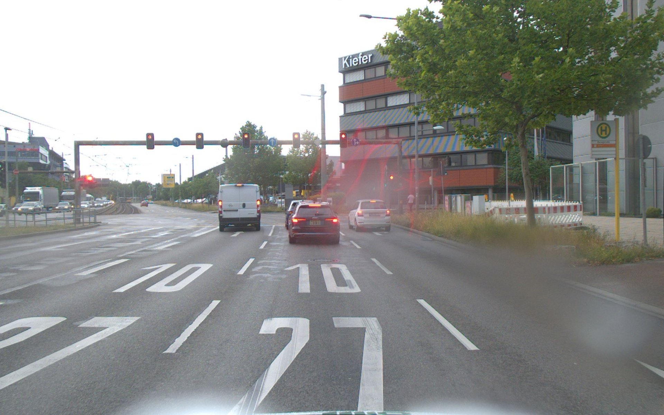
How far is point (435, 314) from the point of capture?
24.7ft

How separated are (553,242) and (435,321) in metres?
8.90

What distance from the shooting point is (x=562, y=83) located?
13.2 m

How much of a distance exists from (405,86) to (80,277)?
10.9 m

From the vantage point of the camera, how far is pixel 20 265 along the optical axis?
12833mm

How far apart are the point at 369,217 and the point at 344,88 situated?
5393 centimetres

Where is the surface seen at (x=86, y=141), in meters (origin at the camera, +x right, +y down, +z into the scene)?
(-16.80, -3.99, 37.42)

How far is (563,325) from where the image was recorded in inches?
274

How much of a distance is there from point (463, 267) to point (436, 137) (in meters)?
56.8

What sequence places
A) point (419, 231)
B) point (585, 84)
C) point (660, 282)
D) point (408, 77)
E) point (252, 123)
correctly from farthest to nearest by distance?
point (252, 123), point (419, 231), point (408, 77), point (585, 84), point (660, 282)

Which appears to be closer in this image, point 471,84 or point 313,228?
point 471,84

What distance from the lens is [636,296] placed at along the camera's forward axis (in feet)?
29.7

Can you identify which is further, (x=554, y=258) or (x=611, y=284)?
(x=554, y=258)

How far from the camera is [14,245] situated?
1835 cm

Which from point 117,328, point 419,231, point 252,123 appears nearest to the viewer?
point 117,328

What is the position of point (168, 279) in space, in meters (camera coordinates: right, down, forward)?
(-3.21, 1.37, 10.63)

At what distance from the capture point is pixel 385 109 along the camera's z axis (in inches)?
2871

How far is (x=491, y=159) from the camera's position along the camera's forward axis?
6366cm

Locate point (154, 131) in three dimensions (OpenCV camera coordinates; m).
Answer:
(-12.41, -4.66, 37.78)

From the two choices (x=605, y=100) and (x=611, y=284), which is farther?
(x=605, y=100)

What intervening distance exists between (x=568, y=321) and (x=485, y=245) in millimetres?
9408

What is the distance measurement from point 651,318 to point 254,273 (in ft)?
23.5

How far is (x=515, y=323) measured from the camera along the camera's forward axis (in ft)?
23.2
